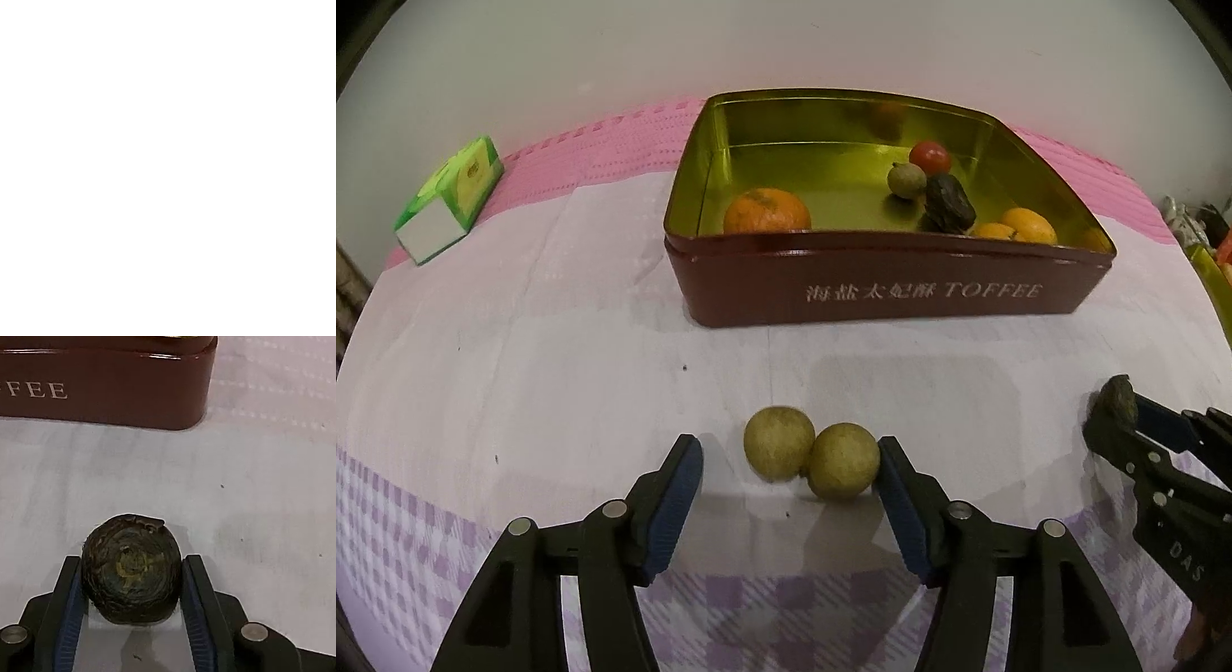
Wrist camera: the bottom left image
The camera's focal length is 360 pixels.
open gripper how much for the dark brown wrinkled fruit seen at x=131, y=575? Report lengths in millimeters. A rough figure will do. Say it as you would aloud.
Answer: Thirty-two millimetres.
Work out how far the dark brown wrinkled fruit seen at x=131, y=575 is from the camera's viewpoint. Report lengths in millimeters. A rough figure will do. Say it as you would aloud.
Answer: One hundred eight millimetres.
